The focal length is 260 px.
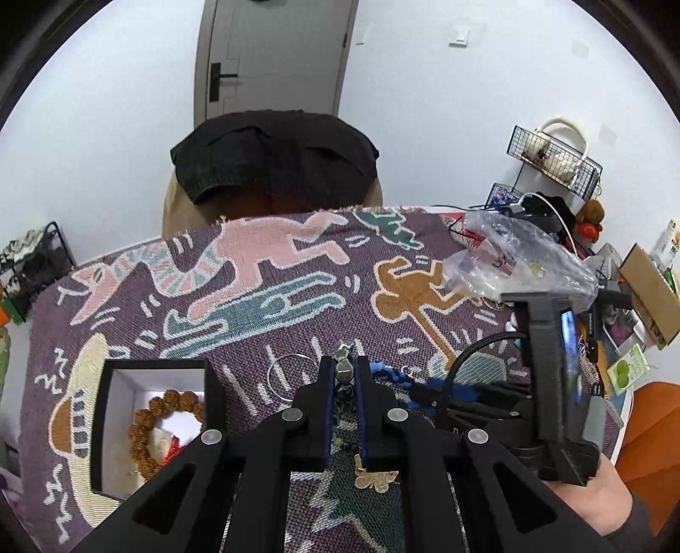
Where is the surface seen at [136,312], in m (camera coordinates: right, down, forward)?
(-0.255, 0.020, 0.250)

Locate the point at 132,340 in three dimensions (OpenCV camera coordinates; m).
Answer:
(-0.237, 0.051, 0.223)

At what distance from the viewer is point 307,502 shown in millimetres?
156

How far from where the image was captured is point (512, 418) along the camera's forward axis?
0.124 m

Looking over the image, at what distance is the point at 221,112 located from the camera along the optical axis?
41.81 inches

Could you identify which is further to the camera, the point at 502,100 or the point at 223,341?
the point at 502,100

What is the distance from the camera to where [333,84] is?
1.238 meters

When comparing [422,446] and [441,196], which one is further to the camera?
[441,196]

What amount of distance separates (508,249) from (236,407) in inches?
17.12

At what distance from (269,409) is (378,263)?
254mm

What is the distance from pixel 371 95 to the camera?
3.587 feet

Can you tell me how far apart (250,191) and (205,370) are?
46.2cm

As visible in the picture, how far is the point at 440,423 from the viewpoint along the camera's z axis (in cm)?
15.6

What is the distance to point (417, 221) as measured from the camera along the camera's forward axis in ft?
1.562

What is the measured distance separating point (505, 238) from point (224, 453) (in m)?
0.467

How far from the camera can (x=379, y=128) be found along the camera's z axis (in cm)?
114.1

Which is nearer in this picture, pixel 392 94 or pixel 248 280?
pixel 248 280
